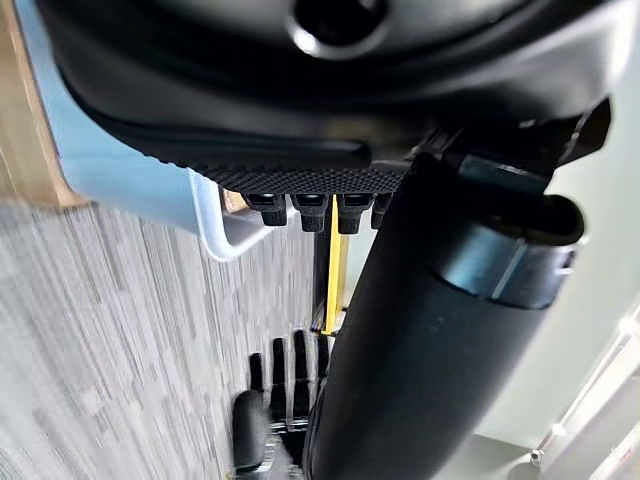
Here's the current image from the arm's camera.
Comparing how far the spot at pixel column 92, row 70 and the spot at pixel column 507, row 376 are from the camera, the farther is the spot at pixel column 507, row 376.
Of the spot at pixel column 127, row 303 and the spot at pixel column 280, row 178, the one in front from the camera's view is the spot at pixel column 280, row 178.
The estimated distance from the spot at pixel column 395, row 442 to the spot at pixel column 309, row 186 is 3.1 inches.
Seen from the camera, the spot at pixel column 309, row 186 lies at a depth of 4.0 inches.
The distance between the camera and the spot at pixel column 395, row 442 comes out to 3.1 inches.
